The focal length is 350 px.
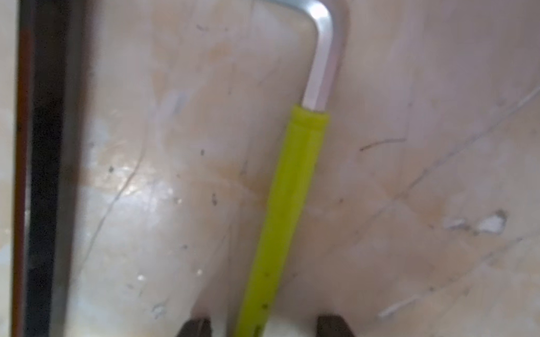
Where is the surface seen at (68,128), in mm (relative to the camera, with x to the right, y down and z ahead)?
(-45, -8, 76)

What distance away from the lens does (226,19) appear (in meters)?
0.071

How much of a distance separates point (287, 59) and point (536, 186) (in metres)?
0.065

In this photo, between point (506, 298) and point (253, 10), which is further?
point (506, 298)

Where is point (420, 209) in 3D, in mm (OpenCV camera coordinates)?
(36, 9, 87)

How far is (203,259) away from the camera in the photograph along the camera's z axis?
89mm

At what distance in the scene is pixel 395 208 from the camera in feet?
0.283

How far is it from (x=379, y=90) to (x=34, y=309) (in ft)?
0.313

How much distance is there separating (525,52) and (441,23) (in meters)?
0.019

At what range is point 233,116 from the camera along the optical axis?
7.7cm

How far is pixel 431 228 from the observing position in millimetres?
88

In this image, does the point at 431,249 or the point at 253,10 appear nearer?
the point at 253,10

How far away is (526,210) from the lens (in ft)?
0.287

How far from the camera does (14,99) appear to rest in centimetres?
7.5

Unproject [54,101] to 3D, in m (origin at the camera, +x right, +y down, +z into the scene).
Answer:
(-0.046, -0.013, 0.072)

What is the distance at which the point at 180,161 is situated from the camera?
81mm

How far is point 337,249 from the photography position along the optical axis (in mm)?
90

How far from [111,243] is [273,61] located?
0.057 meters

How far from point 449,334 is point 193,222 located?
75 mm

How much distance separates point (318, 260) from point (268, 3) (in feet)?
0.190
